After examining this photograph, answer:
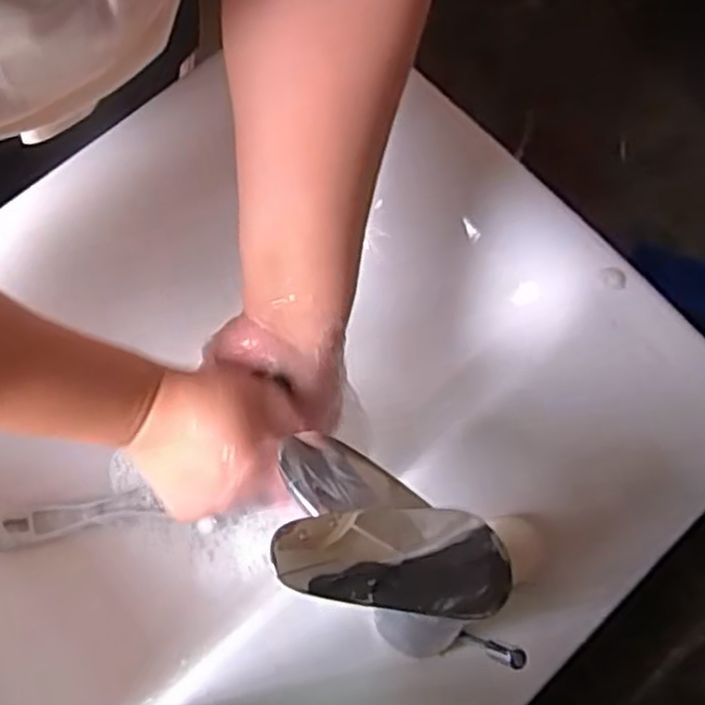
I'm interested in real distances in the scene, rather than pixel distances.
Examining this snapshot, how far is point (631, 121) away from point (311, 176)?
1.816 feet

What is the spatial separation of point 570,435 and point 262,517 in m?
0.22

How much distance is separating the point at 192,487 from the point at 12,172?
286 mm

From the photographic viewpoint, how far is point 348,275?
436 millimetres

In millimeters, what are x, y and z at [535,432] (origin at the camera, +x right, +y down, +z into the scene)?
(110, 54, 508)

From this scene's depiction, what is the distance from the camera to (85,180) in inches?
19.97

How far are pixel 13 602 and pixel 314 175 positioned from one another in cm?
33.0

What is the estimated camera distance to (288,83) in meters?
0.36

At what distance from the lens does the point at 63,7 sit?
23.9cm

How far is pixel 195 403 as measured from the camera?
15.69 inches

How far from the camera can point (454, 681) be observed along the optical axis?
1.404 feet

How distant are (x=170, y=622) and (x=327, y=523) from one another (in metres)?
0.18

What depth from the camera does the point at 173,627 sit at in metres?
0.49

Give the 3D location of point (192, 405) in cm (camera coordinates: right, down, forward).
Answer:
(-9.2, 3.0, 39.8)

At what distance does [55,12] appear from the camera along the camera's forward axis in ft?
0.78

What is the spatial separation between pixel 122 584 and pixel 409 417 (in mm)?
241

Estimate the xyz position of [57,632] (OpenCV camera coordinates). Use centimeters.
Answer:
(-19.6, 18.7, 44.5)

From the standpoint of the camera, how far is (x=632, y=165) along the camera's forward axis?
83.8cm
